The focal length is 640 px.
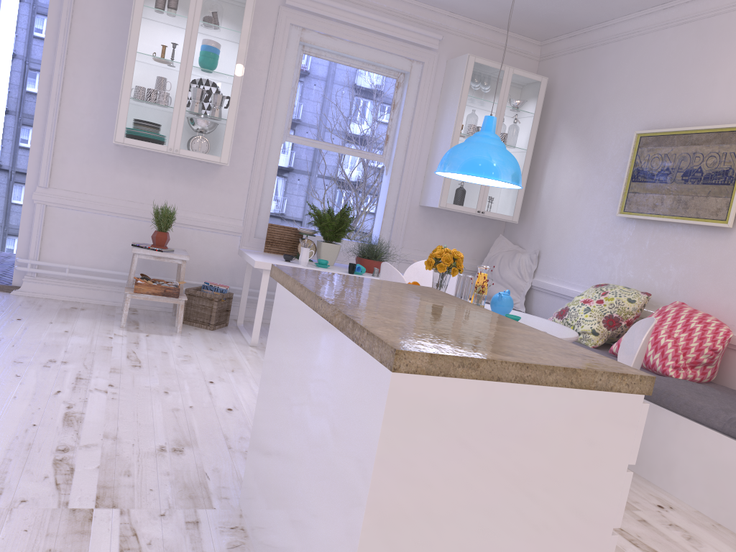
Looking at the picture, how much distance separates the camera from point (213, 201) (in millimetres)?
5207

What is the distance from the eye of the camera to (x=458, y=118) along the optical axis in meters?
5.40

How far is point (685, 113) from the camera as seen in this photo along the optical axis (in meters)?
4.33

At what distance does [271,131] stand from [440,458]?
14.4 ft

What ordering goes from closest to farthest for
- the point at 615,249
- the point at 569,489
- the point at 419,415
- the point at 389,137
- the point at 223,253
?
the point at 419,415
the point at 569,489
the point at 615,249
the point at 223,253
the point at 389,137

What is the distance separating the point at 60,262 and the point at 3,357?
5.65 ft

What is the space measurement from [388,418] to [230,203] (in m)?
4.28

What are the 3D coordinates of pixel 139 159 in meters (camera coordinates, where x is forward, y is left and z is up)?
(4.96, 1.78, 0.90)

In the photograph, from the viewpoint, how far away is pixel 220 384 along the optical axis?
11.6ft

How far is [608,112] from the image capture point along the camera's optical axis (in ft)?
16.6

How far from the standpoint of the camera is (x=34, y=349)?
3539mm

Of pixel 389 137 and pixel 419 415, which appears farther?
pixel 389 137

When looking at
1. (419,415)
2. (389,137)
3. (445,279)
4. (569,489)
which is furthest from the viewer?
(389,137)

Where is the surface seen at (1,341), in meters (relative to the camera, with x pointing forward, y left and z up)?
(3.58, 2.06, -0.37)

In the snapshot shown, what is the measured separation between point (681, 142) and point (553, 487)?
358 cm

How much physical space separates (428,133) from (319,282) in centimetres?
402

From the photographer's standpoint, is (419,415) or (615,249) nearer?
(419,415)

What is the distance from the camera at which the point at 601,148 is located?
507cm

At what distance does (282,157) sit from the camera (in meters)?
8.68

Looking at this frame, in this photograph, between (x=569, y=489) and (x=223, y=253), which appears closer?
(x=569, y=489)

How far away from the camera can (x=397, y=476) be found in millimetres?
1255

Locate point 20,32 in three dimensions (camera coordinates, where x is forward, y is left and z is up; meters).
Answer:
(7.41, 4.04, 2.83)

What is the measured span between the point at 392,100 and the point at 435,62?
19.7 inches
